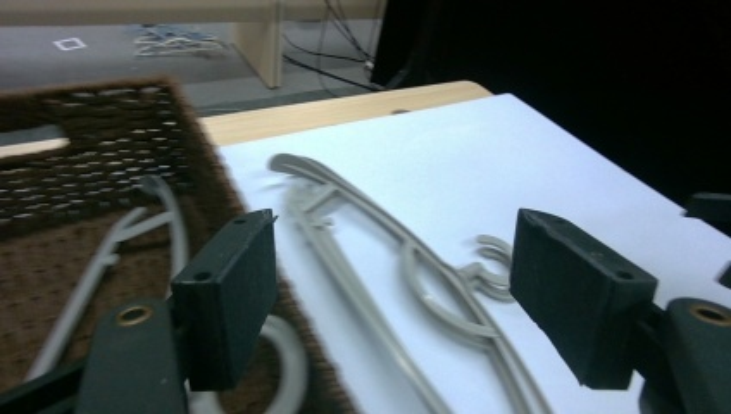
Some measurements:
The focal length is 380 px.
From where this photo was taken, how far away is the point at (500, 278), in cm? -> 37.5 cm
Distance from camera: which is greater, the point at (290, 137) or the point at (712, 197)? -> the point at (290, 137)
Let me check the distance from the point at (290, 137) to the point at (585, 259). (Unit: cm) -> 45.2 cm
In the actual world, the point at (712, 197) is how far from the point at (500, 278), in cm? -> 19.2 cm
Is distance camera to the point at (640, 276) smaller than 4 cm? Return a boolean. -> false
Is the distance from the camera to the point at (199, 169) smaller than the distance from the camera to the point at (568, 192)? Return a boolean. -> true
